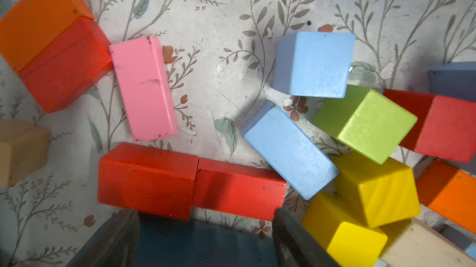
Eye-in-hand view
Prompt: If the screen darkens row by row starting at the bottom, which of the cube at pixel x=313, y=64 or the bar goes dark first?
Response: the bar

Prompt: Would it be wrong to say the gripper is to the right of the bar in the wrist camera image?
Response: yes

